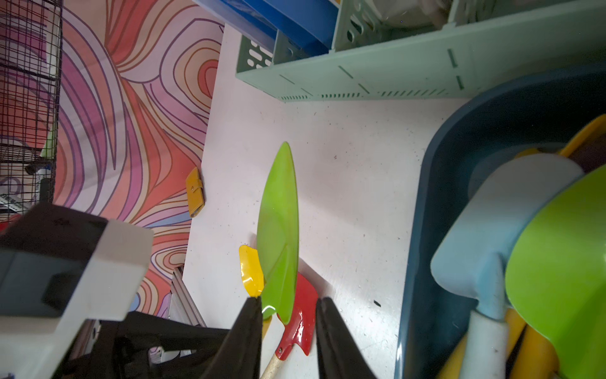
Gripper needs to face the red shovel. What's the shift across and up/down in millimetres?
Right 5 millimetres, down 203 millimetres

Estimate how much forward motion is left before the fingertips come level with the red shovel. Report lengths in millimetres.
111 millimetres

